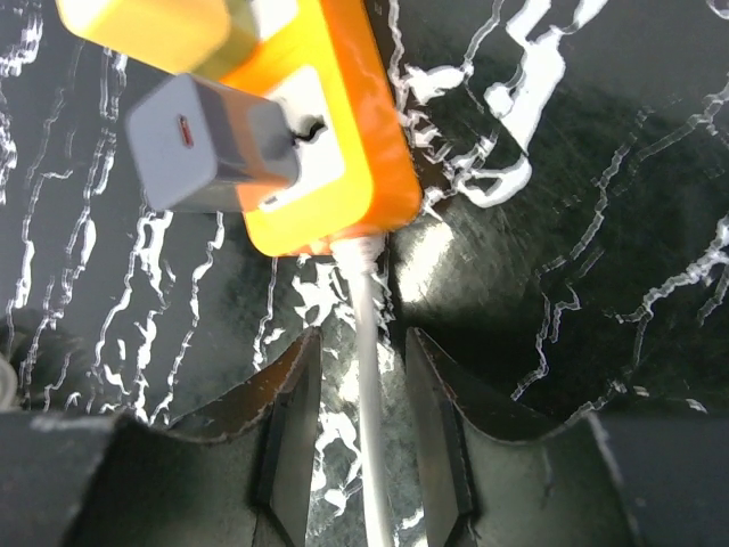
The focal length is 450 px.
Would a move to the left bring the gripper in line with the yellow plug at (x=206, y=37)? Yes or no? Yes
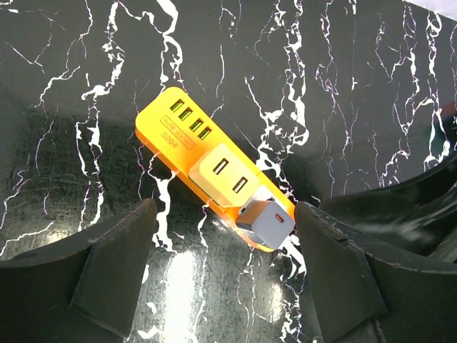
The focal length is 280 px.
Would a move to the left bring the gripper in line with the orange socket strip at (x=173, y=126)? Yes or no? Yes
